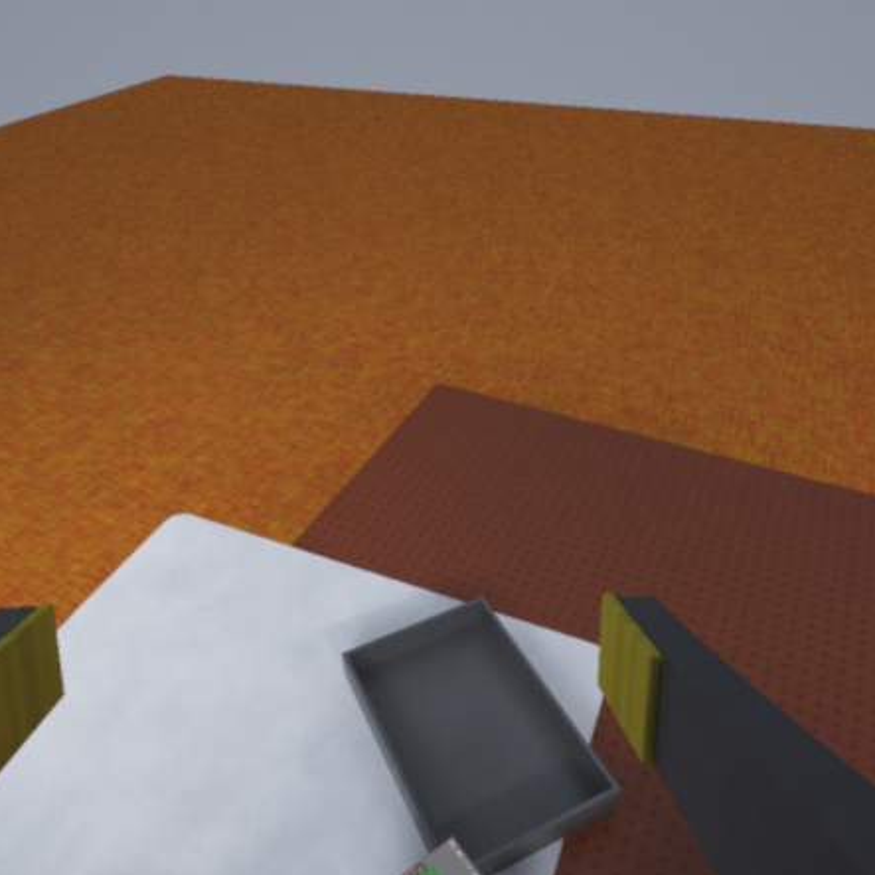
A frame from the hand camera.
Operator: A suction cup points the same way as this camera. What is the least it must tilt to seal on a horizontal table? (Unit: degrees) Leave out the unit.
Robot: 53
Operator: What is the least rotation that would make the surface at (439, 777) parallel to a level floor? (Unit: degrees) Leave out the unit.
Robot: 0
